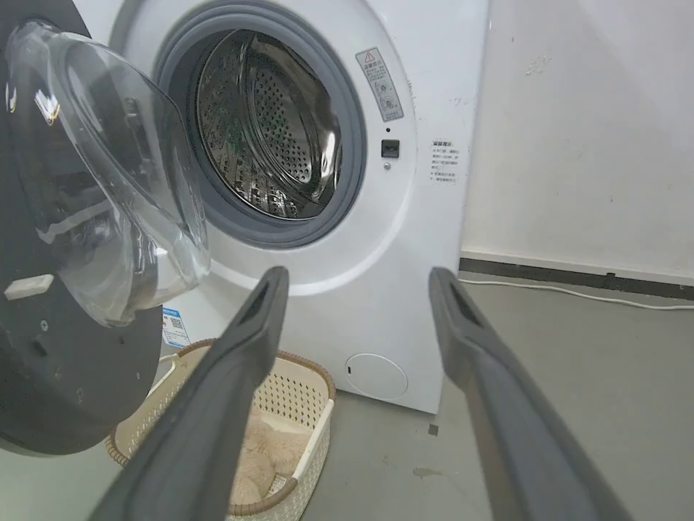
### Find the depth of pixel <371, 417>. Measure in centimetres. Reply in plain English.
Pixel <371, 417> sits 65.6cm from the camera.

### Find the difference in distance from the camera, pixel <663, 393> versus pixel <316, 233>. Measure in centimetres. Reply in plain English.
Along the viewing axis, pixel <663, 393> lies beyond pixel <316, 233> by 12.4cm.

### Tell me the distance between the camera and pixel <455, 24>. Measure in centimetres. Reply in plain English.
From the look of it, pixel <455, 24> is 33.5cm from the camera.

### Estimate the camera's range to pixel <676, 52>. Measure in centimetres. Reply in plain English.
The distance from the camera to pixel <676, 52> is 66.0cm.

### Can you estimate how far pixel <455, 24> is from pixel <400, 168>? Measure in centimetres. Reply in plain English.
Pixel <455, 24> lies at a distance from pixel <400, 168> of about 16.0cm.

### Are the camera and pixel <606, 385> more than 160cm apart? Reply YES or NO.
NO

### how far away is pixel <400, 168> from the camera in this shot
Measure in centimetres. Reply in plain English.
The distance between the lens and pixel <400, 168> is 44.0cm.

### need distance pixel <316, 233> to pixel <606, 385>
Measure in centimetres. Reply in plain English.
Pixel <316, 233> and pixel <606, 385> sit about 64.9cm from each other.

